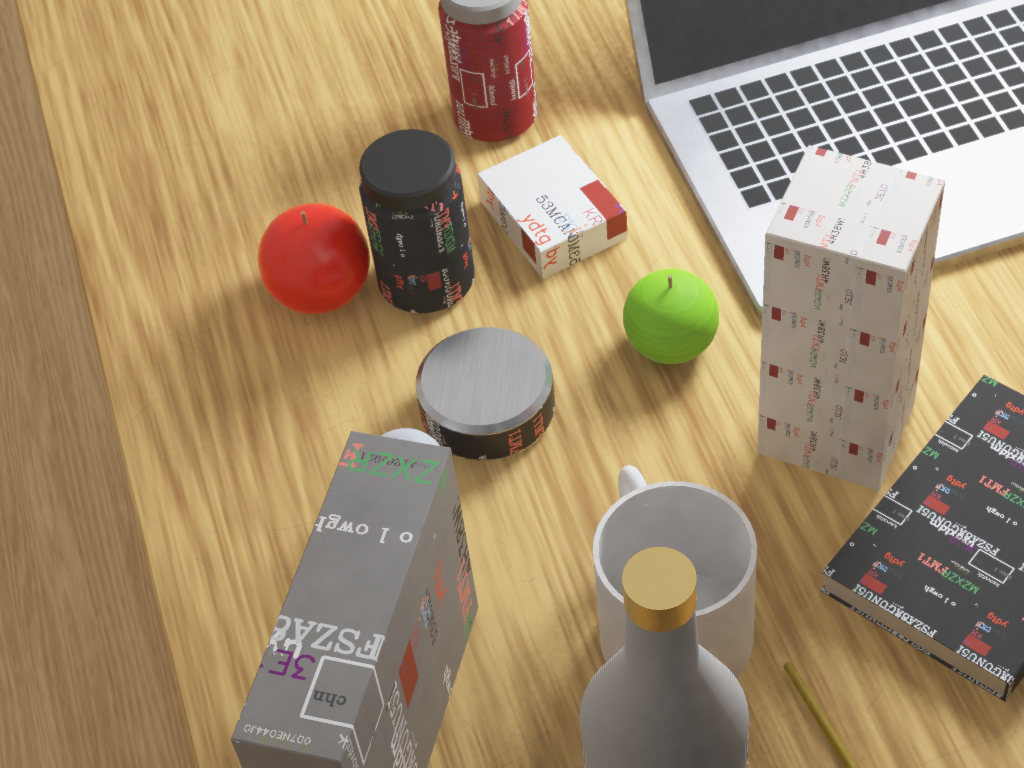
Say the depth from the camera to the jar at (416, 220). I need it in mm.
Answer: 1199 mm
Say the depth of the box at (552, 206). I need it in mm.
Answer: 1288 mm
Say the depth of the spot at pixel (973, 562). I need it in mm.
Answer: 1102 mm
